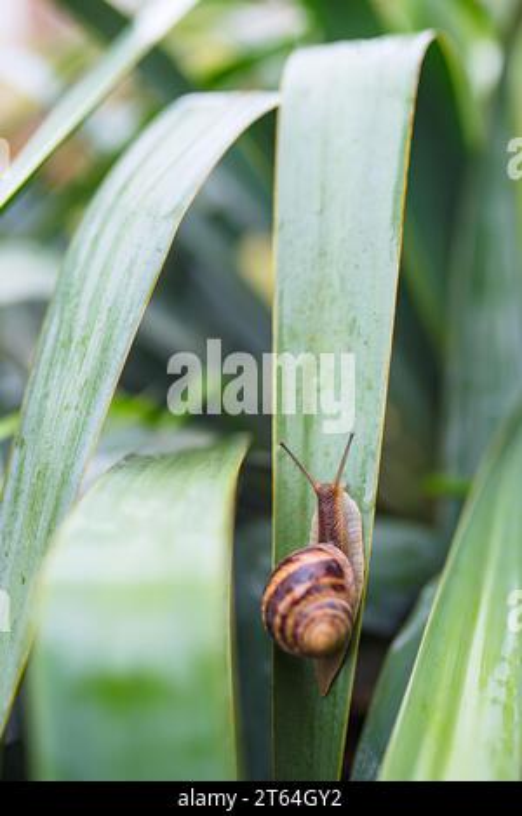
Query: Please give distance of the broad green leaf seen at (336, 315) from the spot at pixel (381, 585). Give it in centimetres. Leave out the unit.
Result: 12.8
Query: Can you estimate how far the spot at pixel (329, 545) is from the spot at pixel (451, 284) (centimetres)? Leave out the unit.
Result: 21.5
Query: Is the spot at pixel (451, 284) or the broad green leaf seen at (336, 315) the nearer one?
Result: broad green leaf seen at (336, 315)
